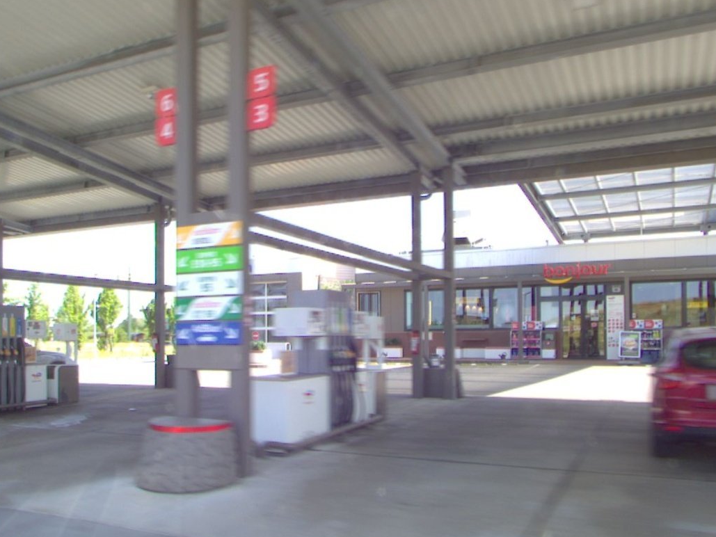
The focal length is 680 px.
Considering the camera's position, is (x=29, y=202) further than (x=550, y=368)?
No

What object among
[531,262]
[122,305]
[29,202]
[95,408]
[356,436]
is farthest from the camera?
[122,305]

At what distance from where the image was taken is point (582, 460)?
8.03m

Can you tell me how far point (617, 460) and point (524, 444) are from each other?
138cm

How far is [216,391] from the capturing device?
653 inches

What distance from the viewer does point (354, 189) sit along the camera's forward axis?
1698 centimetres

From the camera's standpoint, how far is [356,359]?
9.79 meters

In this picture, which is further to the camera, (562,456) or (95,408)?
(95,408)

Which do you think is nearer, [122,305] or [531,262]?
[531,262]

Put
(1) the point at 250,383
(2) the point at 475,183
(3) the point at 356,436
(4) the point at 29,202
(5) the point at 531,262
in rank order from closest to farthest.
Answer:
(1) the point at 250,383, (3) the point at 356,436, (2) the point at 475,183, (4) the point at 29,202, (5) the point at 531,262

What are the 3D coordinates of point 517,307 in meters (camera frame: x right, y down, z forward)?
(6.43, 1.54, 28.57)

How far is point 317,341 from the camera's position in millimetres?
9274

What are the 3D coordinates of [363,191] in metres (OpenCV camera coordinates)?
(0.09, -1.77, 16.89)

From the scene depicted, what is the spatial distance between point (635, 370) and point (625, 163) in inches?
412

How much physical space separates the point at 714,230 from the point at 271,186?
1710cm

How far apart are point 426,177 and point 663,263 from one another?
1458 centimetres

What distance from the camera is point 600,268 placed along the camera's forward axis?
2724 centimetres

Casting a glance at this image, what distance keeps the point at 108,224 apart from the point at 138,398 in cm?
699

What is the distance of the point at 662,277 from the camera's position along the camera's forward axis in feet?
86.5

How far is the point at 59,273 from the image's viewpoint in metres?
13.6

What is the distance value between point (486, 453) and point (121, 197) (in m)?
13.7

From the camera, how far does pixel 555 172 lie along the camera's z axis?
49.9 ft

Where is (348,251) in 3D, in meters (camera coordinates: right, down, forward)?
(-0.16, -0.23, 9.81)
